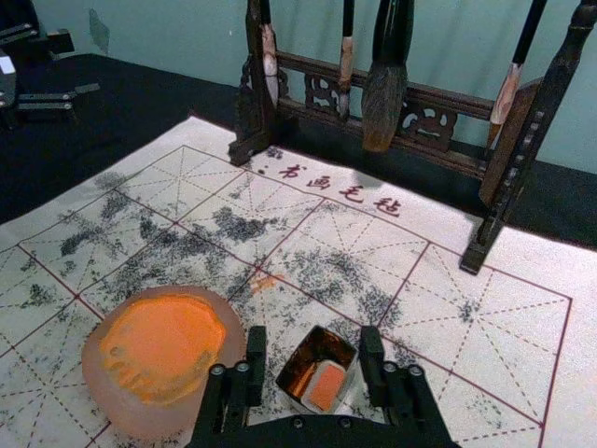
the small orange-ended block measured width: 1.1 cm
